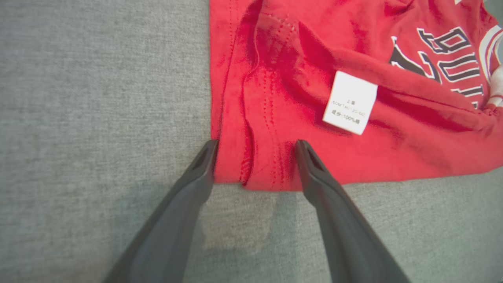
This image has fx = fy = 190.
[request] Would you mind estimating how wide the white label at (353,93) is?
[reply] 0.025 metres
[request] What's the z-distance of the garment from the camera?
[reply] 0.173 metres
